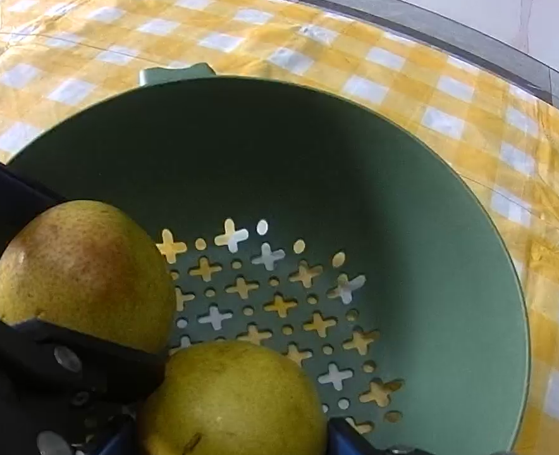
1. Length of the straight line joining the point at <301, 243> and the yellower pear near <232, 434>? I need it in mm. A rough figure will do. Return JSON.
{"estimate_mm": 137}
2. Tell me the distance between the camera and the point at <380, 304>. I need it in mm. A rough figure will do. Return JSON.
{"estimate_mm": 211}
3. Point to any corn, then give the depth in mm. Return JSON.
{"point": null, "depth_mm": null}
